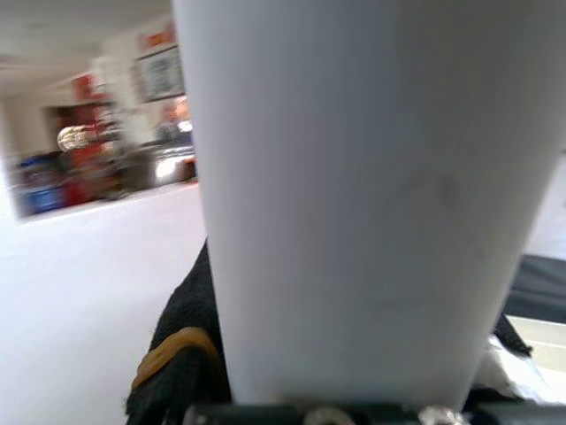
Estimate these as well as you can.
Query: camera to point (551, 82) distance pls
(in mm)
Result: About 49 mm from the camera.
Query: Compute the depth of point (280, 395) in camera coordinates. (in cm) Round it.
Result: Point (280, 395) sits about 7 cm away.
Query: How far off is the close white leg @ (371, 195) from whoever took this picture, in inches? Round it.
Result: 2 in, roughly.
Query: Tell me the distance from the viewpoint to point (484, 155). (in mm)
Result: Maybe 51 mm.
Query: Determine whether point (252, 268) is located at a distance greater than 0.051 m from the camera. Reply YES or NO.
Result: YES
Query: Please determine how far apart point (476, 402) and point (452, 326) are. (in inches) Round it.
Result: ~1 in
